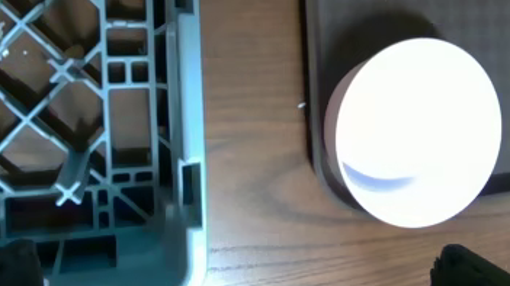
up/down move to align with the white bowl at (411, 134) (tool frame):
Down by 0.101 meters
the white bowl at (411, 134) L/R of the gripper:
Right
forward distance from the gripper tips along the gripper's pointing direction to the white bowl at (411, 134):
0.225 meters
